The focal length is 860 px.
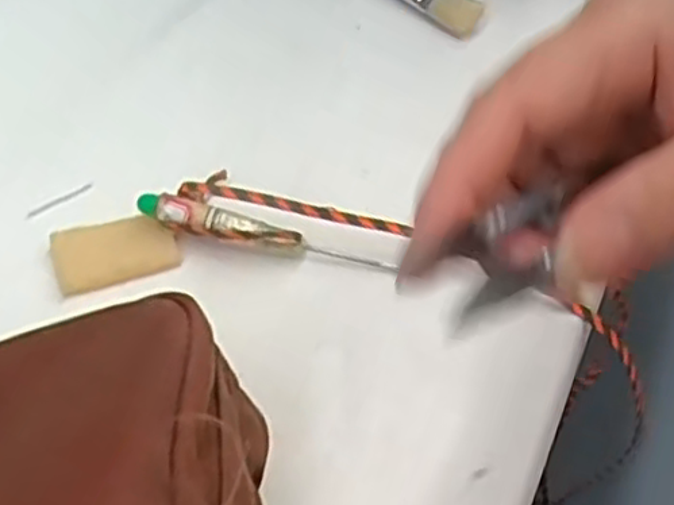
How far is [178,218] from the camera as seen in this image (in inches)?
13.93

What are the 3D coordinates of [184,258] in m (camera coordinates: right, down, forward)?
(-0.061, 0.002, 0.354)

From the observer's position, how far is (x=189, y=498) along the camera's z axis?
0.179m

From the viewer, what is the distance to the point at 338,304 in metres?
0.335

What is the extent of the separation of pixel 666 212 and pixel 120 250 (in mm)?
234

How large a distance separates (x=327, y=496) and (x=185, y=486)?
0.370ft

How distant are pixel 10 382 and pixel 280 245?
157 mm

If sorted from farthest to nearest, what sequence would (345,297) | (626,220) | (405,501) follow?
(345,297) → (405,501) → (626,220)

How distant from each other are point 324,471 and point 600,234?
0.485 feet

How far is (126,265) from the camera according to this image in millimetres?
350

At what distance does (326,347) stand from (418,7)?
0.765 ft

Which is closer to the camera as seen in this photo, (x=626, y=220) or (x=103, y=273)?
(x=626, y=220)

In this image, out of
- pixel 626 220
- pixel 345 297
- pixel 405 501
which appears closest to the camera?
pixel 626 220

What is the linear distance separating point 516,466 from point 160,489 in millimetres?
151

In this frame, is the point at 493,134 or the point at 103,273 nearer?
the point at 493,134

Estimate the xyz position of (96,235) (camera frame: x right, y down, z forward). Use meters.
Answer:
(-0.096, -0.007, 0.355)

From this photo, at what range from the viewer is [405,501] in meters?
0.283

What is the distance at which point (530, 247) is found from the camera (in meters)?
0.198

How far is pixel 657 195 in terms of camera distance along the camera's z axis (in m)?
0.178

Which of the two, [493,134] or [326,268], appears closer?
[493,134]

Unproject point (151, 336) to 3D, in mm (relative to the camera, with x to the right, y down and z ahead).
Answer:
(-43, 20, 208)

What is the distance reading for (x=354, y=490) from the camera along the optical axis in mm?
286

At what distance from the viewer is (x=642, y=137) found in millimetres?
223
